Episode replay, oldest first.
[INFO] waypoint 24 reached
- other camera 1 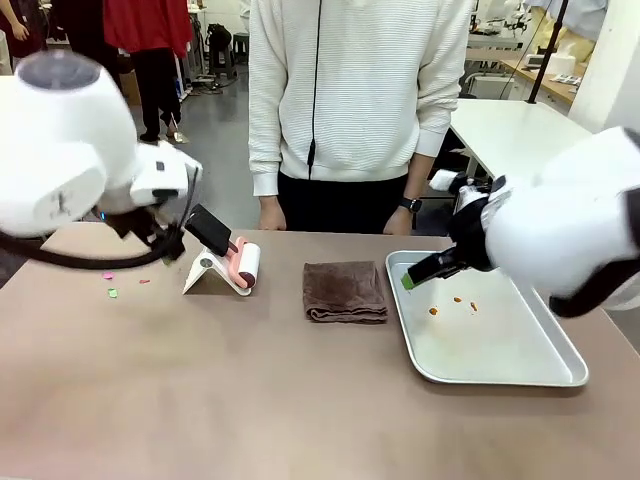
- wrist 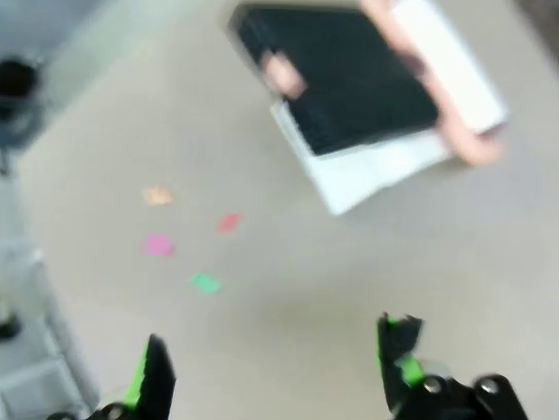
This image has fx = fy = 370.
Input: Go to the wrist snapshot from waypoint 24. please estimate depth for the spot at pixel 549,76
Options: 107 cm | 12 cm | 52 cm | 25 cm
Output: 25 cm
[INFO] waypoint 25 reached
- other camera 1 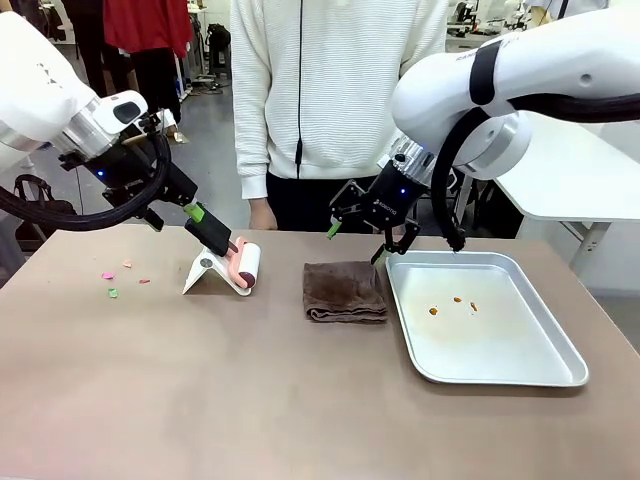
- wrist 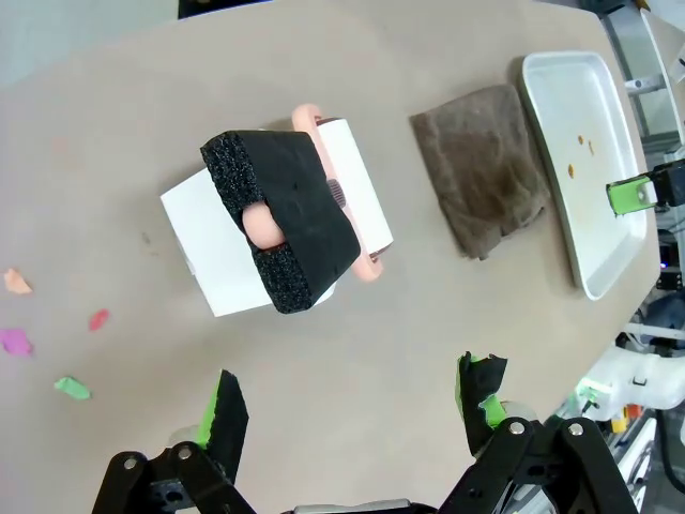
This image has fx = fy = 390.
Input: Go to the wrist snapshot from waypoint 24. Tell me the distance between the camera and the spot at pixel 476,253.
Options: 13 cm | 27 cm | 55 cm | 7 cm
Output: 27 cm
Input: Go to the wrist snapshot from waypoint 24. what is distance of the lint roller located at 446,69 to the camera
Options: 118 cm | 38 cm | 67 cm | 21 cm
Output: 21 cm
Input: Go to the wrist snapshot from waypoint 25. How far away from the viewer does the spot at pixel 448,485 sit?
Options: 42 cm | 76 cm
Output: 42 cm
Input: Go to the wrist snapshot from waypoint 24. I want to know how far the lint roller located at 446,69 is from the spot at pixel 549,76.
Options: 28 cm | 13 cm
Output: 13 cm
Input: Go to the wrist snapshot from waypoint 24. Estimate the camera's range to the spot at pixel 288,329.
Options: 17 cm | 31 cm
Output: 31 cm
